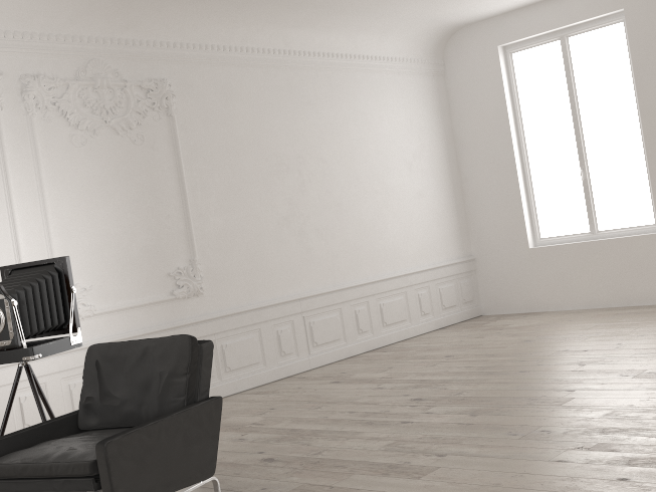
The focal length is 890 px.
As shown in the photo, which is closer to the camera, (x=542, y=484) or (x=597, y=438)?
(x=542, y=484)

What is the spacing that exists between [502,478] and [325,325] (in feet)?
17.1

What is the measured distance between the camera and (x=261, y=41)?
9455 millimetres

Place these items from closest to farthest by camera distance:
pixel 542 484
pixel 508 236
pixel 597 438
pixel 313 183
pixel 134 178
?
pixel 542 484, pixel 597 438, pixel 134 178, pixel 313 183, pixel 508 236

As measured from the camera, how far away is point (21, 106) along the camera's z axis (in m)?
7.52

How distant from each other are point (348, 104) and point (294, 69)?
2.87 feet

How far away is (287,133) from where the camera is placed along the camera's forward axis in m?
9.65

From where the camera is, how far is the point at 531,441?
5.23 metres

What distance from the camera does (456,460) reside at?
511 centimetres

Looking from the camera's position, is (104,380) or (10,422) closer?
(104,380)

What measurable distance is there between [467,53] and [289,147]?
10.7ft

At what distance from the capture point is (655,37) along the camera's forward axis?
9756mm

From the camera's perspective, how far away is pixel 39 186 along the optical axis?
297 inches

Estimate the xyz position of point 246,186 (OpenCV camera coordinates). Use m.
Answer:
(-0.83, -0.61, 9.16)

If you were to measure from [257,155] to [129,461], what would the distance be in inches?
207

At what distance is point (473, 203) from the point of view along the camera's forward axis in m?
11.7

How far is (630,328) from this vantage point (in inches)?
343

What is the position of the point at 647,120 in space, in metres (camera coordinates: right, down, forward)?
(3.66, -1.43, 9.94)

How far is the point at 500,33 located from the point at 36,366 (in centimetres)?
696

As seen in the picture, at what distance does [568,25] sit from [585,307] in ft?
11.3

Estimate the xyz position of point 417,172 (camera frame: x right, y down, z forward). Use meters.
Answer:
(1.13, -0.94, 11.18)

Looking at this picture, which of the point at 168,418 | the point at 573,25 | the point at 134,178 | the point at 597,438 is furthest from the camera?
the point at 573,25

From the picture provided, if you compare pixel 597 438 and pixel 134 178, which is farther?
pixel 134 178
